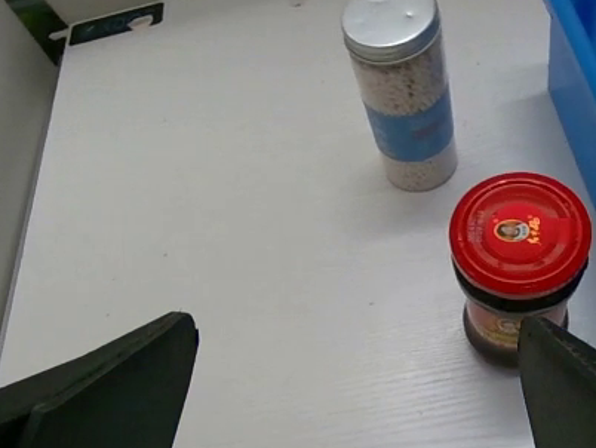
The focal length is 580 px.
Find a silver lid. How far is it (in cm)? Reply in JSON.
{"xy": [390, 17], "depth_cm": 33.5}
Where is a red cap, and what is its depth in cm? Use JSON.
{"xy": [519, 263], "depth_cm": 26.6}
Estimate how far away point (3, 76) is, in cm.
60.9
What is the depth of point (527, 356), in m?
0.140
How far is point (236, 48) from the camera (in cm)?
57.3
